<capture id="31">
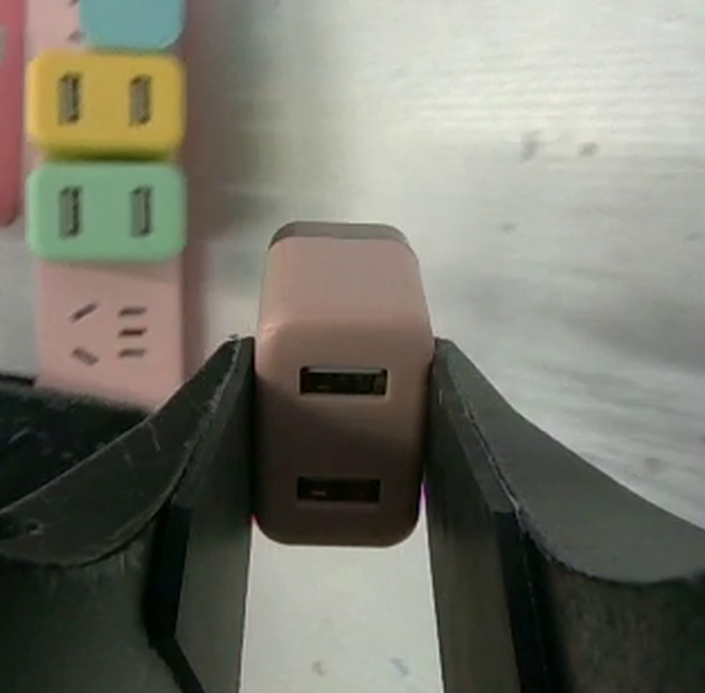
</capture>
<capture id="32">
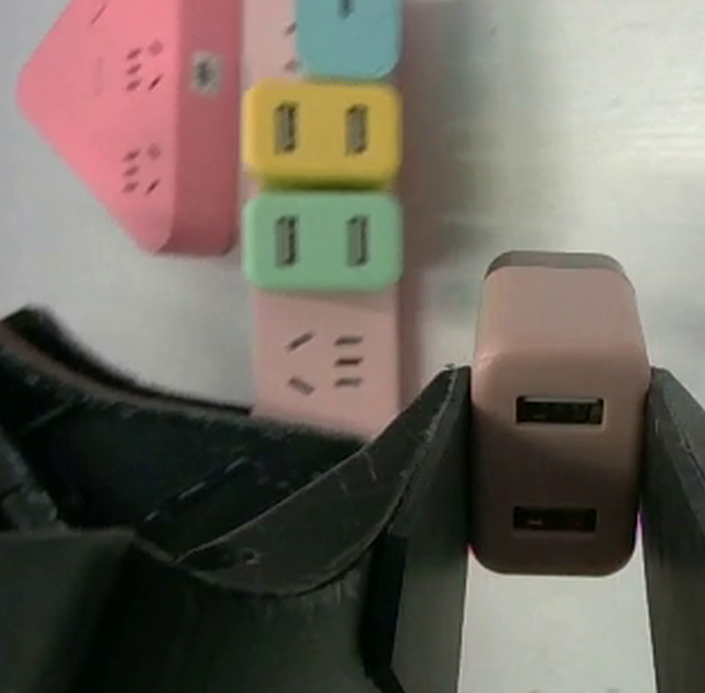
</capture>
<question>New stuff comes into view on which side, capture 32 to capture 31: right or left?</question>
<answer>Right</answer>
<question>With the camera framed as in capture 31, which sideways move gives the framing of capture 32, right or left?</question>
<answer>Left</answer>
